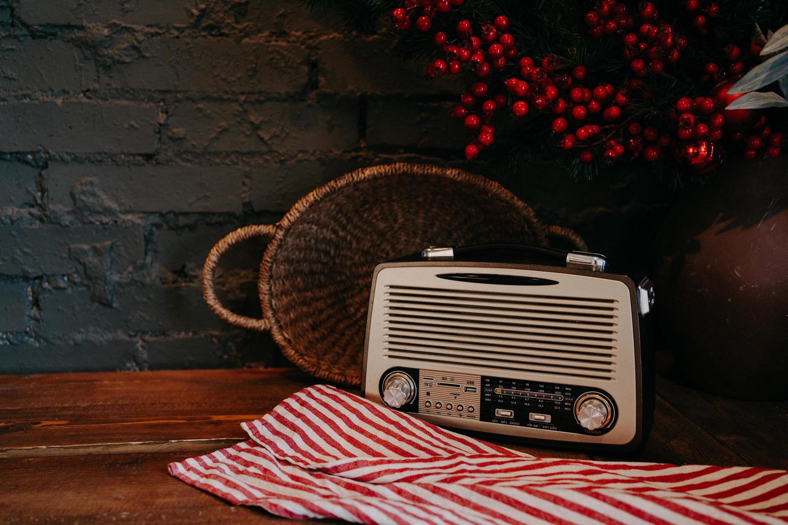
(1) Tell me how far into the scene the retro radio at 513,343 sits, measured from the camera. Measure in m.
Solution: ~0.606 m.
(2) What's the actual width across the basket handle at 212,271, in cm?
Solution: ~9.7 cm.
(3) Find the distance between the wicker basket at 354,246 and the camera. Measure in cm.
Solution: ~82.4 cm.
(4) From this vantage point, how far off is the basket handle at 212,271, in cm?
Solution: ~75.6 cm.
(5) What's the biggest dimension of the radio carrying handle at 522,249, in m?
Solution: ~0.162 m.
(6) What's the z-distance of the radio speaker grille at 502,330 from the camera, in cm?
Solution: ~61.0 cm.
